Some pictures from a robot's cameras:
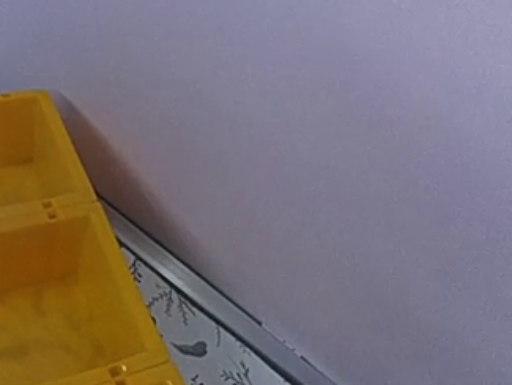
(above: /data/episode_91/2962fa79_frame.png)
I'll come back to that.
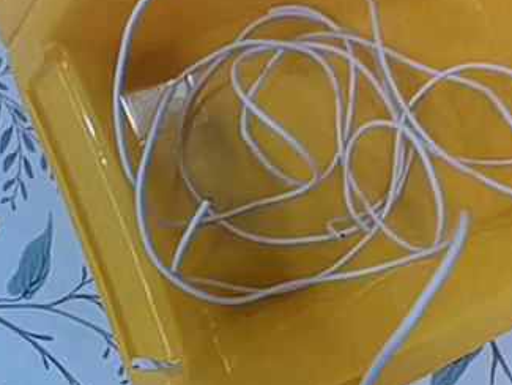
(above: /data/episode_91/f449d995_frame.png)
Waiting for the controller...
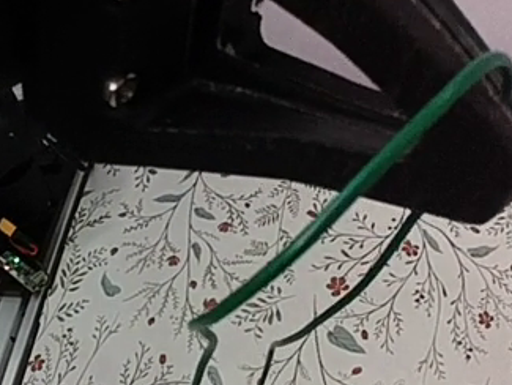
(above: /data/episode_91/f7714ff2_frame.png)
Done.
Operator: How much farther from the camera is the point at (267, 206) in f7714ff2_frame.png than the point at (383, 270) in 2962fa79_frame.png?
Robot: 0.144 m.
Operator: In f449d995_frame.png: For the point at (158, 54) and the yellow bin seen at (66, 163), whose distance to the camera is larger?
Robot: The point at (158, 54).
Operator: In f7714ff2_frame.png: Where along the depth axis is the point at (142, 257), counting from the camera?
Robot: 0.463 m.
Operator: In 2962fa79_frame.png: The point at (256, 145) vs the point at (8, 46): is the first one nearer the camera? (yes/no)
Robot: Yes.
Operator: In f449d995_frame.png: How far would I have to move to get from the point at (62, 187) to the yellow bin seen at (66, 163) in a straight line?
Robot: 0.007 m.
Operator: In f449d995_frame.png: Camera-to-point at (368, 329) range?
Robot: 0.134 m.
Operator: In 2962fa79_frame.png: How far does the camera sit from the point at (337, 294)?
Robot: 0.385 m.
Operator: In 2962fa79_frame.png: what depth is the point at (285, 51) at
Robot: 0.308 m.
